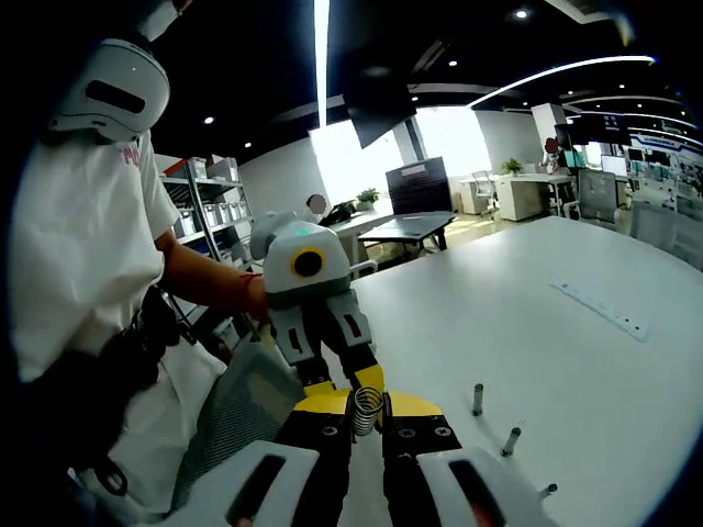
- How far is it from pixel (512, 176) over to pixel (377, 164)?
[A] 1.217 m
[B] 2.545 m
[C] 0.582 m
- B
- How far is it from pixel (359, 134) over to pixel (190, 226)?
[A] 0.666 m
[B] 1.434 m
- B
- How far is it from pixel (428, 276) over to pixel (399, 200)?
[A] 0.295 m
[B] 0.904 m
[C] 0.516 m
- C
- I need the depth offset of pixel (377, 164) relative to pixel (399, 200), please.
[A] 4.854 m
[B] 8.114 m
[C] 1.738 m
[D] 2.904 m
- D
- Depth estimate for pixel (359, 134), please.
[A] 1.945 m
[B] 1.053 m
[C] 0.570 m
- B
- How far back from the lens is pixel (190, 226)?
[A] 0.299 m
[B] 0.655 m
[C] 3.133 m
[D] 1.433 m
- D
